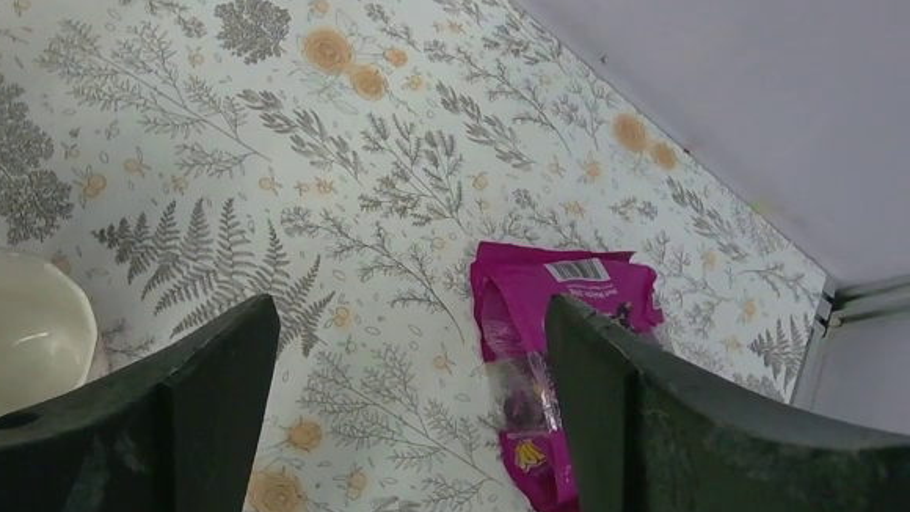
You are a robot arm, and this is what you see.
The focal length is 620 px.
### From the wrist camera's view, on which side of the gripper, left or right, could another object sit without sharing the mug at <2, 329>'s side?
Right

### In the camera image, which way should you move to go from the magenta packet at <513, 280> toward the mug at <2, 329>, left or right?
Left

